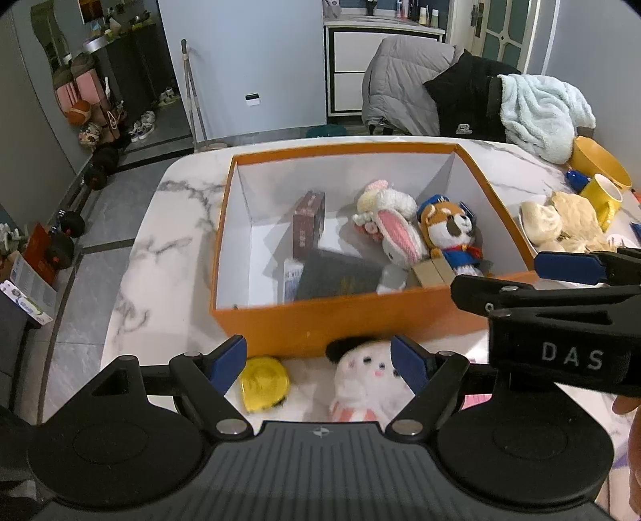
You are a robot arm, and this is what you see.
Question: Where along the depth axis is the bunny plush at (395, 225), counting from the camera? No need to be exact.
Answer: Looking through the camera, the bunny plush at (395, 225) is about 31 centimetres away.

Question: Kindly provide the distance between point (446, 124) and the bunny plush at (395, 225). No need to be exact.
Answer: Measured in 3D, the distance from point (446, 124) to the bunny plush at (395, 225) is 68 centimetres.

Question: Does the camera see the orange box at (345, 321) from a shorter distance than the red panda plush at (451, 237)? (yes/no)
Answer: Yes.

Question: What distance separates the marble table at (168, 225) from the camera? No need to be exact.
Answer: The camera sees the marble table at (168, 225) at a depth of 40 centimetres.

Question: What distance is the dark red carton at (309, 225) from the camera at? No need to be exact.
Answer: The distance between the lens and the dark red carton at (309, 225) is 33 centimetres.

Question: How far into the scene is the small cardboard box at (435, 273), counting from the camera? No need to be exact.
Answer: The small cardboard box at (435, 273) appears at a camera distance of 29 centimetres.

Question: Is the white plush at (361, 381) nearer than 40 centimetres to the camera or not? (yes/no)
Answer: Yes.

Question: The white plush at (361, 381) and point (127, 375): distance? No need to be exact.
Answer: Point (127, 375) lies at a distance from the white plush at (361, 381) of about 20 centimetres.

